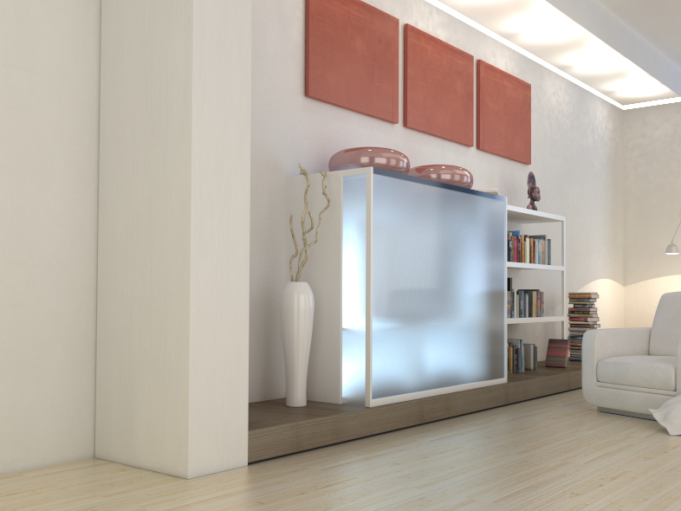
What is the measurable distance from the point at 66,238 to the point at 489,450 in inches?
93.6

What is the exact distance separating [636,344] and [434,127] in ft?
7.51

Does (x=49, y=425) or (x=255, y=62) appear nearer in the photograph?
(x=49, y=425)

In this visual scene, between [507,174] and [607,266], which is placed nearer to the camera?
[507,174]

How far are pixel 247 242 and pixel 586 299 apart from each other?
193 inches

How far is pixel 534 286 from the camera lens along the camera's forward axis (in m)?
7.57

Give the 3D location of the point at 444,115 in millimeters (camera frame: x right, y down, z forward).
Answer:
(858, -1147, 6308)

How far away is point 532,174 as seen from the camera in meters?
7.07

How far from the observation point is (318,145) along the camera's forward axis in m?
5.16

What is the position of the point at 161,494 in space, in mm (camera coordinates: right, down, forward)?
(-722, 965, 3113)

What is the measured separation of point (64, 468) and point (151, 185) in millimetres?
1371

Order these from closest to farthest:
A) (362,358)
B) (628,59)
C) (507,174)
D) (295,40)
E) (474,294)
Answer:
(362,358), (295,40), (474,294), (507,174), (628,59)

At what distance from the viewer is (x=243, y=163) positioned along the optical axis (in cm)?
367

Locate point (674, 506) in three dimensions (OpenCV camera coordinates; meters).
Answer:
(1.29, 0.97, 2.88)

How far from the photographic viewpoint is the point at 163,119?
141 inches

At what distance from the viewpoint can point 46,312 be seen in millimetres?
3667

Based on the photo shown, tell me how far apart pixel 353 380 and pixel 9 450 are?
1861 millimetres

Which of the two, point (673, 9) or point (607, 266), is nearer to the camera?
point (673, 9)

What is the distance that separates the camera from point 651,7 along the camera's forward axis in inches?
287

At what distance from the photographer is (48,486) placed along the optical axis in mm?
3250

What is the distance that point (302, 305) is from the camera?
4.41m

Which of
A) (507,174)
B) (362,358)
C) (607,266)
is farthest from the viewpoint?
(607,266)

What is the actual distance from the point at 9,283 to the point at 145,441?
94cm
